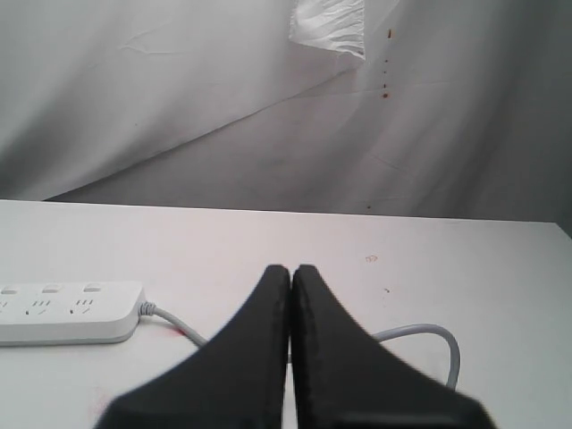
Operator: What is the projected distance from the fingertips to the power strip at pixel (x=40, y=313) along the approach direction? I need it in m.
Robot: 0.252 m.
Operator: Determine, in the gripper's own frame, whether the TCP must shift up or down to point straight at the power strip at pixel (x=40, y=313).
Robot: Down.
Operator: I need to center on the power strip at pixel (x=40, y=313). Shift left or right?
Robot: Left.
